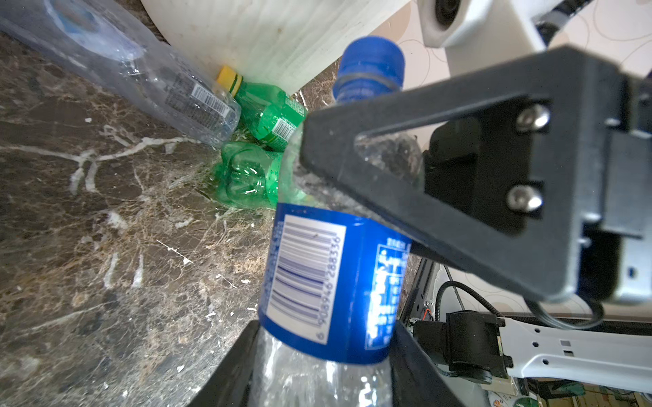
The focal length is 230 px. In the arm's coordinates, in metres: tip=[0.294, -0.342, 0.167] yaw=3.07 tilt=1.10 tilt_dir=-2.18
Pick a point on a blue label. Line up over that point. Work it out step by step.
Blue label: pixel (338, 257)
Spot straight below the gripper: (192, 322)
Error right in the image ~ -0.025 m (measured in the arm's xy plane; from this camera angle, the point appears right of the landing spot)
Error up in the image ~ 0.022 m
Image right, in the arm's axes = (cos(yaw), sin(yaw)) = (cos(3.07), sin(3.07)) = (-0.997, 0.072)
Image up, in the arm's axes = (-sin(yaw), cos(yaw)) = (-0.072, -0.997)
Move = error right * image right + error up * image up = -0.025 * (-0.997, 0.072) + 0.022 * (-0.072, -0.997) = (0.023, -0.024) m
Target = tip + move = (0.294, -0.342) + (0.023, -0.024) = (0.317, -0.366) m
Length of the move = sqrt(0.023**2 + (-0.024)**2) = 0.033 m
Lined up before the move (within 0.02 m)? 0.033 >= 0.02, so no
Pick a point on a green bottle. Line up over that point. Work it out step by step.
Green bottle: pixel (272, 113)
Spot straight below the gripper: (192, 322)
Error right in the image ~ 0.025 m
Error up in the image ~ 0.194 m
Image right, in the arm's axes = (cos(yaw), sin(yaw)) = (cos(3.07), sin(3.07)) = (-0.997, 0.072)
Image up, in the arm's axes = (-sin(yaw), cos(yaw)) = (-0.072, -0.997)
Move = error right * image right + error up * image up = 0.025 * (-0.997, 0.072) + 0.194 * (-0.072, -0.997) = (-0.039, -0.192) m
Target = tip + move = (0.294, -0.342) + (-0.039, -0.192) = (0.255, -0.534) m
Length of the move = sqrt((-0.039)**2 + (-0.192)**2) = 0.196 m
Lined up before the move (within 0.02 m)? 0.196 >= 0.02, so no
